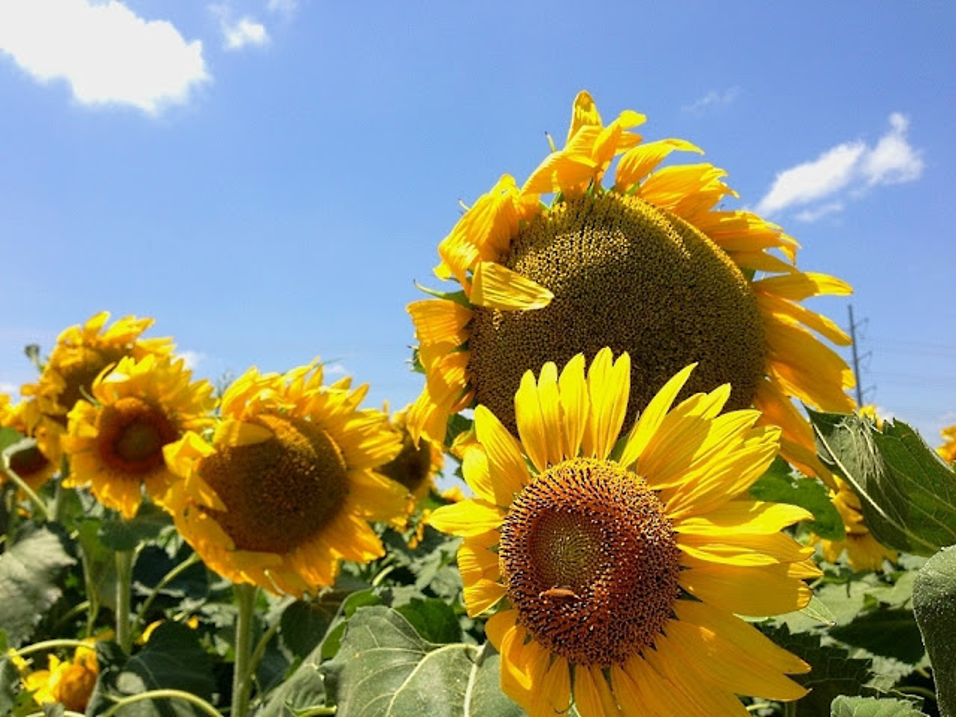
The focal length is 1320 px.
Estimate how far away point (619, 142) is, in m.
0.755
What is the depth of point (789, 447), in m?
0.767
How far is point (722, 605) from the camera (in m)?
0.616
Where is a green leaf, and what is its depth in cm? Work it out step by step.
Location: (892, 481)
Edges: (813, 411), (952, 544)
Apparent span = √((952 − 813)² + (544 − 411)²) = 192 px
True span ≈ 9.6 cm
Distance = focal length × true span / apparent span = 1320 × 9.6 / 192 = 66.0 cm
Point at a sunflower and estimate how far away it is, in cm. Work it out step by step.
Location: (626, 290)
Edges: (441, 263), (844, 332)
Apparent span = √((844 − 441)² + (332 − 263)²) = 409 px
True span ≈ 22.5 cm
Distance = focal length × true span / apparent span = 1320 × 22.5 / 409 = 72.6 cm
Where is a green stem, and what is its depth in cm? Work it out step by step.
Location: (124, 599)
Edges: (124, 550), (124, 652)
Apparent span = 652 − 550 = 102 px
True span ≈ 12.3 cm
Distance = focal length × true span / apparent span = 1320 × 12.3 / 102 = 159.2 cm
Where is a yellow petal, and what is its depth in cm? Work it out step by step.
Location: (607, 402)
Edges: (599, 459), (610, 350)
Apparent span = √((610 − 599)² + (459 − 350)²) = 110 px
True span ≈ 5.4 cm
Distance = focal length × true span / apparent span = 1320 × 5.4 / 110 = 64.8 cm
